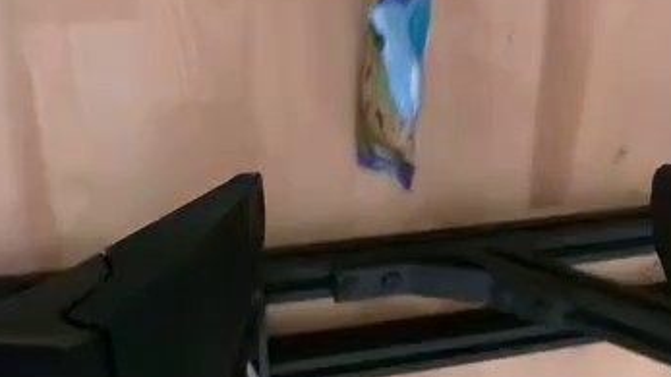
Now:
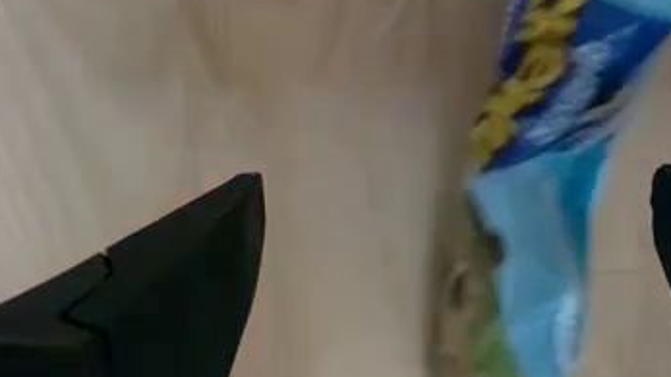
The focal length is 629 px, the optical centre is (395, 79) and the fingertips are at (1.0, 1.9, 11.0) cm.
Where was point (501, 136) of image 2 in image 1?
out of view
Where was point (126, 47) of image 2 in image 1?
out of view
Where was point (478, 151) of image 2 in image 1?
[372, 0]
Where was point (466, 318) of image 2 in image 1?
[373, 80]
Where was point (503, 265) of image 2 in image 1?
[384, 48]
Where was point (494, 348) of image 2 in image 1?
[385, 88]
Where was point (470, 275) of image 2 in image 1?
[373, 61]
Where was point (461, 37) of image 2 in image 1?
out of view
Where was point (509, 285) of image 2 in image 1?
[388, 57]
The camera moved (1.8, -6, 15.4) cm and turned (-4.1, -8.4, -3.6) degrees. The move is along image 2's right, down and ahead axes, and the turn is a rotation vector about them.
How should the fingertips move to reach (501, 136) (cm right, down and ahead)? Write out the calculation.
Same point in image 1: out of view, so can't triangulate
Depth by eye ≈ 9.1 cm
Right of the camera = (x - centre x) * depth / focal length = (501 - 395) * 9.1 / 629 = 1.5 cm
Down from the camera = (y - centre y) * depth / focal length = (136 - 79) * 9.1 / 629 = 0.8 cm
Offset = (right, down, depth) - fingertips = (1.5, 0.8, 9.1) - (1.0, 1.9, 11.0) = (0.5, -1.1, -1.9) cm
If I closed now, would that point be between the fingertips? maybe
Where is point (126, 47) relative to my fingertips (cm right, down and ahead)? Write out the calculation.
Same point in image 1: out of view, so can't triangulate
Depth by eye ≈ 11.2 cm
Right of the camera = (x - centre x) * depth / focal length = (126 - 395) * 11.2 / 629 = -4.8 cm
Down from the camera = (y - centre y) * depth / focal length = (47 - 79) * 11.2 / 629 = -0.6 cm
Offset = (right, down, depth) - fingertips = (-4.8, -0.6, 11.2) - (1.0, 1.9, 11.0) = (-5.8, -2.5, 0.2) cm
If I closed now, would that point be between the fingertips? no
